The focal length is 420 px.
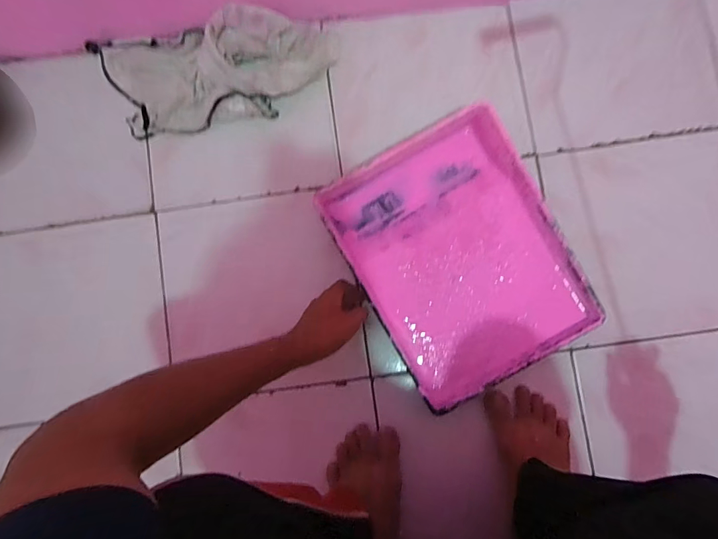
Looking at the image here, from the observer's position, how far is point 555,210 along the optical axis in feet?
2.115

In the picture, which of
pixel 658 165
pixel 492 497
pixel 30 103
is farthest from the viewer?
pixel 30 103

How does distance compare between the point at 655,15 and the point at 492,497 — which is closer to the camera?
the point at 492,497

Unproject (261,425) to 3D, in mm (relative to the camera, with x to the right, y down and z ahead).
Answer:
(-153, 243, 659)

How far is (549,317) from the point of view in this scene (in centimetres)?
59.7

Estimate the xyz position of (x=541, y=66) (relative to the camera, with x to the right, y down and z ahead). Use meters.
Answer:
(0.284, -0.317, 0.659)

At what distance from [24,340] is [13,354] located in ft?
0.081

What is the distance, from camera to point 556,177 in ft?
2.120

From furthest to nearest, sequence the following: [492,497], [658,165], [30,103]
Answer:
[30,103]
[658,165]
[492,497]

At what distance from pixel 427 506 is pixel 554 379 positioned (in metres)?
0.261

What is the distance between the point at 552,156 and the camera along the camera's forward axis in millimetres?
648

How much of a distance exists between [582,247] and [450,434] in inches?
13.46

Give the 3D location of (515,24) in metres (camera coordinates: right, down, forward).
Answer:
(0.246, -0.385, 0.663)

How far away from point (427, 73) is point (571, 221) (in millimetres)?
318

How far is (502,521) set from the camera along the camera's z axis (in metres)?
0.568

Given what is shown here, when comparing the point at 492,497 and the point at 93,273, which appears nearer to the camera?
the point at 492,497

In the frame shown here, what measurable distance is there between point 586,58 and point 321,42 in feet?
1.357

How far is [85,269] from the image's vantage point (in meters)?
0.693

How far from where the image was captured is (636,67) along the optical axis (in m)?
0.657

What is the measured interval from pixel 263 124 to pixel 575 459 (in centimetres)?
68.5

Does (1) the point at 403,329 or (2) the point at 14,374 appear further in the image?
(2) the point at 14,374

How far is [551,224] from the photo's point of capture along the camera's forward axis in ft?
1.902

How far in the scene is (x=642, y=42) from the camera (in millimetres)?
656
